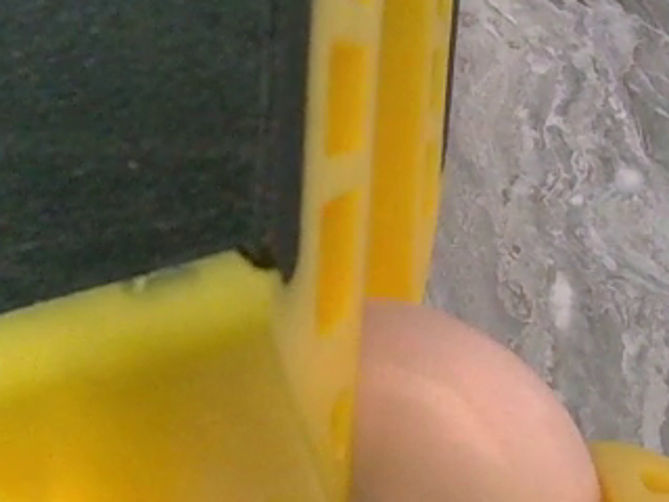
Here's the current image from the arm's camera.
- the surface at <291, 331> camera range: 54 millimeters.
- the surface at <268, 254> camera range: 49 millimeters.
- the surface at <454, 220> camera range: 413 millimeters.
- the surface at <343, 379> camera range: 65 millimeters.
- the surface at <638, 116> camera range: 507 millimeters.
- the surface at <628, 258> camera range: 435 millimeters.
